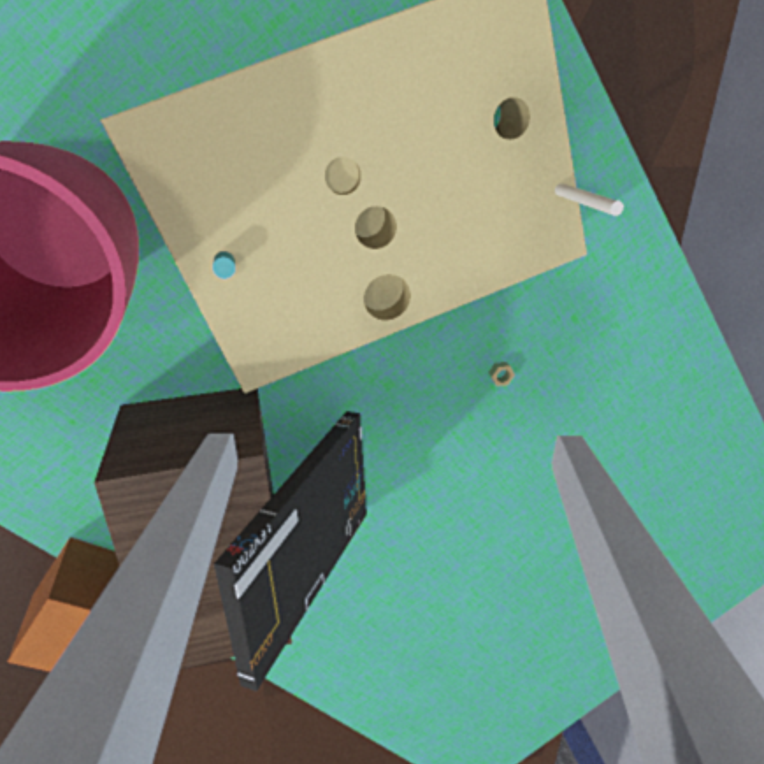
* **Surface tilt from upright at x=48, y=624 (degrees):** 90
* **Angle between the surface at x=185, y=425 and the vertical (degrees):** 0
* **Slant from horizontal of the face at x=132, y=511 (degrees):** 0
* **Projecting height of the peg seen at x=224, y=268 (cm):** 1.1
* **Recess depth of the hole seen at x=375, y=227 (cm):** 2.5
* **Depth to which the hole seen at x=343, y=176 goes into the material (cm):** 0.6
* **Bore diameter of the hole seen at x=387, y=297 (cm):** 2.4
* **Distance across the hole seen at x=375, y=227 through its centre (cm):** 2.0
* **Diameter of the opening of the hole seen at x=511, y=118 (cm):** 1.8
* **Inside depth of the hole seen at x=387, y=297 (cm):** 1.5
